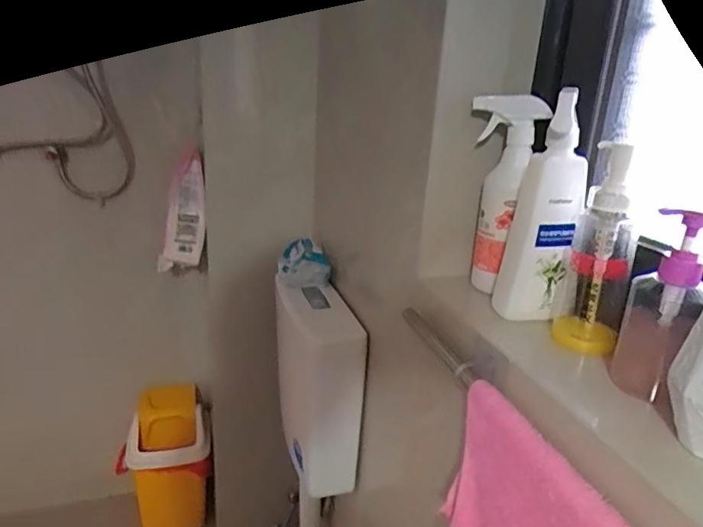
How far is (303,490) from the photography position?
1012 mm

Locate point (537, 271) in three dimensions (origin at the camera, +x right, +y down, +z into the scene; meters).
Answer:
(0.201, 0.009, 0.556)

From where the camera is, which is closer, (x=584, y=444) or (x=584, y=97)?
(x=584, y=444)

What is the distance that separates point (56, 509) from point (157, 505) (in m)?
0.36

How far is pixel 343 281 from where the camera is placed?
104.5 centimetres

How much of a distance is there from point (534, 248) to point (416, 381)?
1.483 feet

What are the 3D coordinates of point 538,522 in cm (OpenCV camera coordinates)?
(15.0, 20.9, 41.4)

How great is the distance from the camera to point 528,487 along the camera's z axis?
0.43m

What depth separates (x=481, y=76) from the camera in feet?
2.17

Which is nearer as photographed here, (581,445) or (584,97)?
(581,445)

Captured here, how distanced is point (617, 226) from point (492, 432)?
226mm

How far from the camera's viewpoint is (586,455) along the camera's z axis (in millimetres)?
453

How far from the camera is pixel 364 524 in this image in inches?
42.44

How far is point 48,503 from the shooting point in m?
1.58

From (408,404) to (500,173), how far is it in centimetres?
50.9

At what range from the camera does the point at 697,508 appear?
376 millimetres

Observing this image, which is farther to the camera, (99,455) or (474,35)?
(99,455)

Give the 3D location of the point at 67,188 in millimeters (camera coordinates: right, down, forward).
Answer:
(-716, -190, 1300)

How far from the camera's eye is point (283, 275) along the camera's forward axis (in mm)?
1060

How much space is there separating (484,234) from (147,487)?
4.092ft

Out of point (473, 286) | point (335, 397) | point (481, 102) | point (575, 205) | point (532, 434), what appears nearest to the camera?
point (532, 434)

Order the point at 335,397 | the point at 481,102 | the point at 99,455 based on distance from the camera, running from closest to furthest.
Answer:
1. the point at 481,102
2. the point at 335,397
3. the point at 99,455

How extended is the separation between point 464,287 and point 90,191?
1082 millimetres
